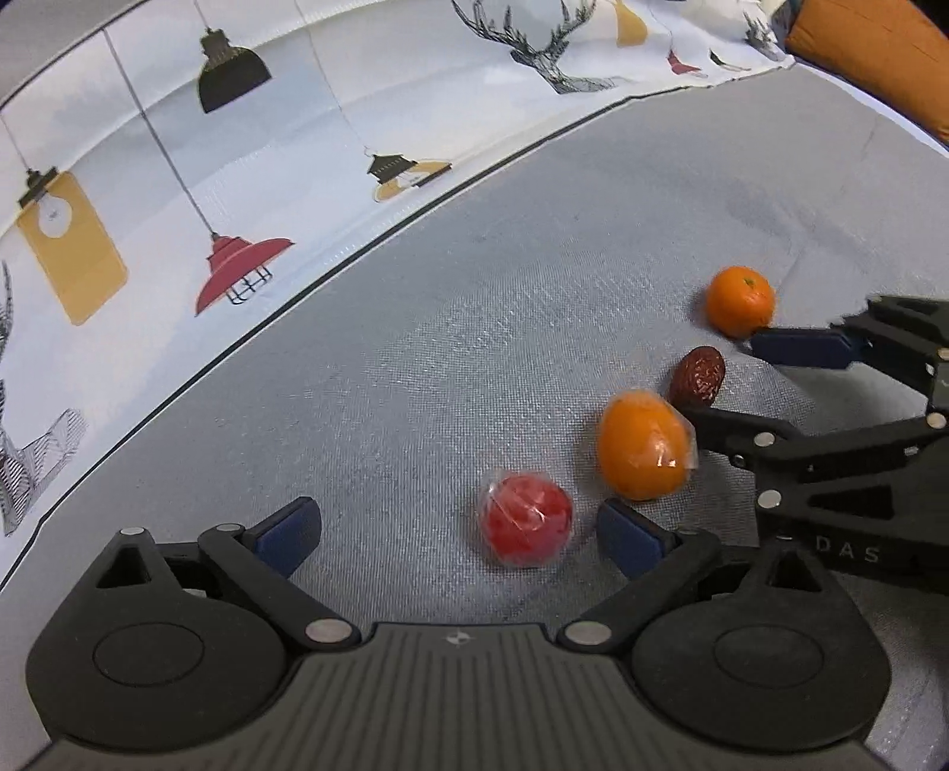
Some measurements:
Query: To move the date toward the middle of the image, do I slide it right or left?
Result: left
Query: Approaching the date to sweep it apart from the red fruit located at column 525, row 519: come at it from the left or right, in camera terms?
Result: left
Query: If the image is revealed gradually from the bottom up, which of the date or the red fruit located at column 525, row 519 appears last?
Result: the date
